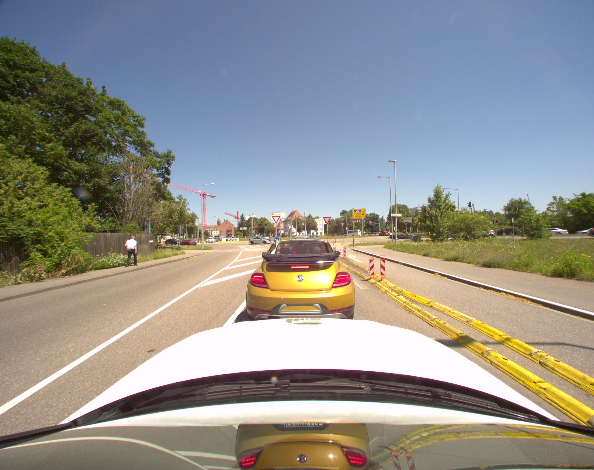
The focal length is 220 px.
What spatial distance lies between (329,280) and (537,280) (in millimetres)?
6703

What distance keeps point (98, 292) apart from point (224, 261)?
25.2 ft

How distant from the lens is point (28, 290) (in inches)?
286

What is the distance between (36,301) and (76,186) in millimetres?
13024

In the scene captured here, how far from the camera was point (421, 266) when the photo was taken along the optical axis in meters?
9.50

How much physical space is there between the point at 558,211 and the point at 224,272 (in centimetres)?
6797

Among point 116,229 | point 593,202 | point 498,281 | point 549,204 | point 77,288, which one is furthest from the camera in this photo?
point 549,204

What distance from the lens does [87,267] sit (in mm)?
11306

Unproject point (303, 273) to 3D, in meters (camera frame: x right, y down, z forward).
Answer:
(0.03, 0.61, 3.47)

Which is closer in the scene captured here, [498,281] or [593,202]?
[498,281]

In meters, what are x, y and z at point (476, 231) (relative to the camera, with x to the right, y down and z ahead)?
(17.39, -0.25, 22.02)

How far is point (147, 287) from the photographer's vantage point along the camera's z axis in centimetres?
728

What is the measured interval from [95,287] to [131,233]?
9534mm

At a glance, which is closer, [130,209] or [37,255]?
[37,255]

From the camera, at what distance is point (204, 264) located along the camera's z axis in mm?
13419

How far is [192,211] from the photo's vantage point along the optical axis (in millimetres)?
35636

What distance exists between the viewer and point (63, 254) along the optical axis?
9976 millimetres

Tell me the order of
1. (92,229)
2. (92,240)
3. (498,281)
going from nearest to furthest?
(498,281) < (92,240) < (92,229)

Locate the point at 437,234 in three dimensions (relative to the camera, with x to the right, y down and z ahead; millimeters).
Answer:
(14055, 64, 22892)

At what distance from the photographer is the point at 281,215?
25678 millimetres

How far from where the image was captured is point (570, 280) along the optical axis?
5.94 meters

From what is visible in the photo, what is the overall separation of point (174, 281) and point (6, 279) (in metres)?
6.29
